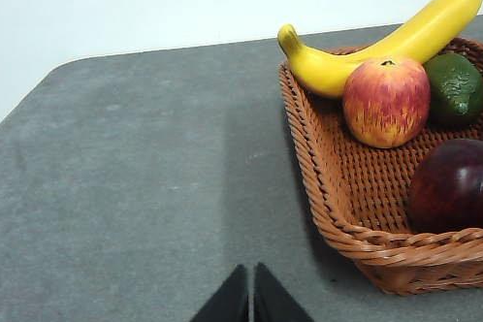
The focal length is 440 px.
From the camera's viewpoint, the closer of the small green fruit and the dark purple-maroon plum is the dark purple-maroon plum.
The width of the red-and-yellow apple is 0.067 metres.
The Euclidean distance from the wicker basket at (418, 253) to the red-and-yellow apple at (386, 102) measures 0.164 metres.
